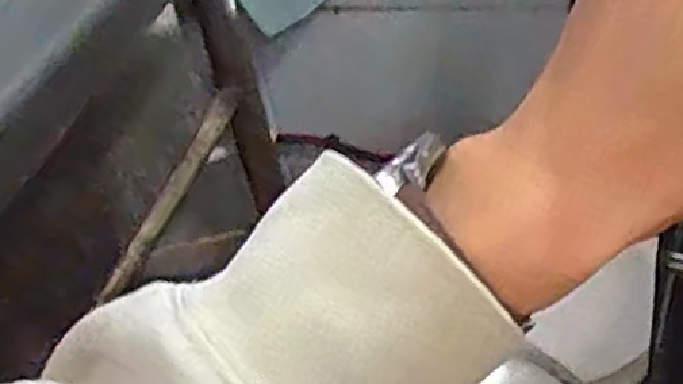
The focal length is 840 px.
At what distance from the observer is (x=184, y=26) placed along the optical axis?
77.8 cm

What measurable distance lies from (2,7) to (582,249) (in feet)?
1.339

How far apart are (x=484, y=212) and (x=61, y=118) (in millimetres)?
311

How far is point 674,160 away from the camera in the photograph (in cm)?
21.1

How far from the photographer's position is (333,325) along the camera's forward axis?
0.225 m

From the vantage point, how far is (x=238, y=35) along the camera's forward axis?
0.836 meters

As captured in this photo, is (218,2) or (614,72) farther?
(218,2)

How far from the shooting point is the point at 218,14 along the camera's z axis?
31.98 inches

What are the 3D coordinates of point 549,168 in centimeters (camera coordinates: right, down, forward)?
(5.7, -0.6, 22.6)

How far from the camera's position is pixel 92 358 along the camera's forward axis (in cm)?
25.9

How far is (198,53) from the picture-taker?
2.645ft

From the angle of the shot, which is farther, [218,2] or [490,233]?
[218,2]

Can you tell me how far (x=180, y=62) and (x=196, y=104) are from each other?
43 millimetres

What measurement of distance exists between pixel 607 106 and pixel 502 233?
46 mm

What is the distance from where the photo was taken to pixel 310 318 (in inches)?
8.94

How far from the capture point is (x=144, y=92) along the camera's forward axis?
73.0cm

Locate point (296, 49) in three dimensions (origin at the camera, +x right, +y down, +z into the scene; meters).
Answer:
(-0.043, -0.144, 0.854)

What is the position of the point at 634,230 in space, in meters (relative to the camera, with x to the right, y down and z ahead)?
(0.079, 0.011, 0.218)

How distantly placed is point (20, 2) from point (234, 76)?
0.352 metres

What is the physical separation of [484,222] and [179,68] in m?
0.593

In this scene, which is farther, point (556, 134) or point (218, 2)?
point (218, 2)
